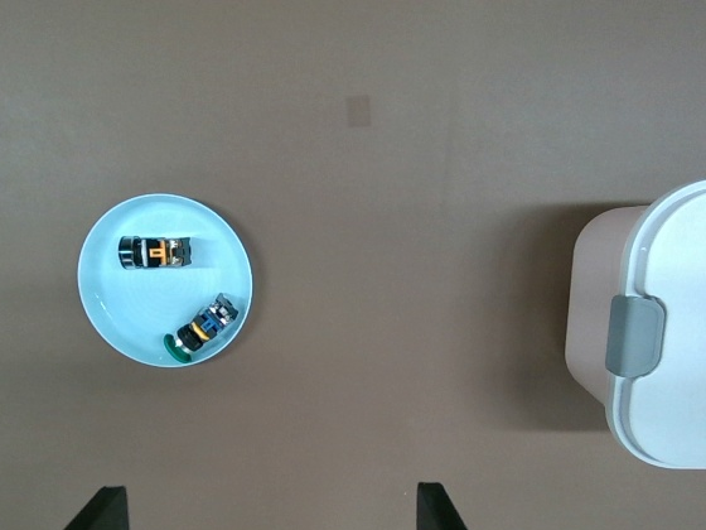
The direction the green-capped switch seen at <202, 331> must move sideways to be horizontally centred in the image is right.
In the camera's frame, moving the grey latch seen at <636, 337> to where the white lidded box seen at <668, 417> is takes 3.4 cm right, 6.5 cm down and 1.1 cm forward.
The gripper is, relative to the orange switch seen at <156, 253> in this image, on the right.
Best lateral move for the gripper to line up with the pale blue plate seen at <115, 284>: left.
